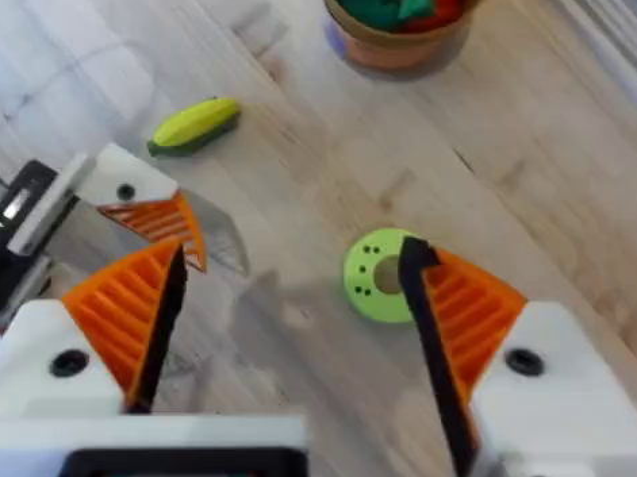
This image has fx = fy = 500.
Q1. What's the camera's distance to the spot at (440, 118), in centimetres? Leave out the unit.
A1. 48.2

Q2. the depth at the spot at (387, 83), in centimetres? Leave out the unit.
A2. 48.2

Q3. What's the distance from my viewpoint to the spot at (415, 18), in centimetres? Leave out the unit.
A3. 40.7

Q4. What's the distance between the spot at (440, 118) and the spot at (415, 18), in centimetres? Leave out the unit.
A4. 10.6

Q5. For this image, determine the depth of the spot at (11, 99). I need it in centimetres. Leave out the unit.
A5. 47.0

